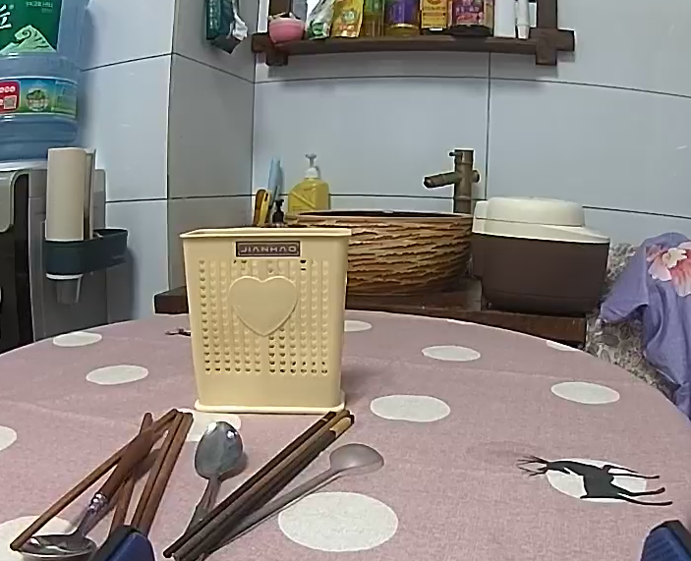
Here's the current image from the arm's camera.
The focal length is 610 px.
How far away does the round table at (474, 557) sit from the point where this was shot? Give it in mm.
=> It's roughly 294 mm from the lens.
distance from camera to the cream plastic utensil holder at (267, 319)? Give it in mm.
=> Depth: 499 mm.
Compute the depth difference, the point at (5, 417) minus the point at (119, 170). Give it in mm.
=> I'd say -709 mm.
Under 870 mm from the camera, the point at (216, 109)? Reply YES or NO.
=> NO.
